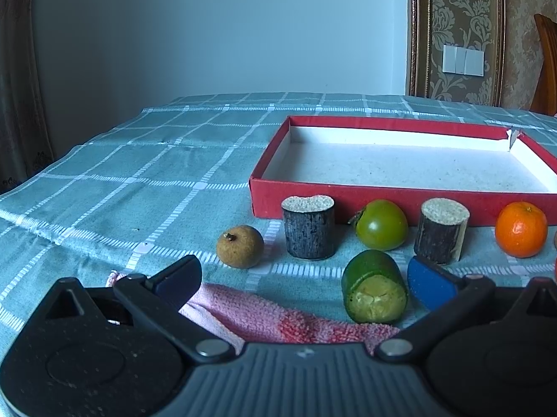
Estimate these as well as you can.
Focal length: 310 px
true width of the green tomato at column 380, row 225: 34 millimeters
